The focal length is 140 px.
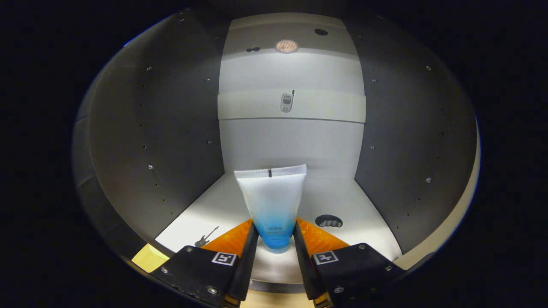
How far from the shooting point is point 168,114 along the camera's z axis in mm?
151

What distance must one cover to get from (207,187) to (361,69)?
466 mm

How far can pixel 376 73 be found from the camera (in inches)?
6.38

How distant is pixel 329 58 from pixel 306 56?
0.05 m

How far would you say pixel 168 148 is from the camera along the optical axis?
16.0 centimetres

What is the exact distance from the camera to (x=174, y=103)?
0.15 m

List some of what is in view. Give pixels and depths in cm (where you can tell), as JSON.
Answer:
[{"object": "white bottom shelf", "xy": [342, 201]}, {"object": "white back panel", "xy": [291, 145]}, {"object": "guitar", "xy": [203, 238]}, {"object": "open cabinet", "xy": [171, 141], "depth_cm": 16.5}]

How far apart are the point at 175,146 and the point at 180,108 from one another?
0.07 meters

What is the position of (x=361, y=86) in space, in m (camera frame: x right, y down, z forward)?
(0.185, -0.177, 0.221)

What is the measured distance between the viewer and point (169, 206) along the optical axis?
15.3 cm

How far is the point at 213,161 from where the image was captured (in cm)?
28.8

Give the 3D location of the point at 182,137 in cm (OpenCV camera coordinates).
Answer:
(-16.1, -3.5, 18.9)

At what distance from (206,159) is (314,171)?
0.23 meters

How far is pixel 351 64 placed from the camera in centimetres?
20.5

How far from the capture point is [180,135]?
18.5 centimetres
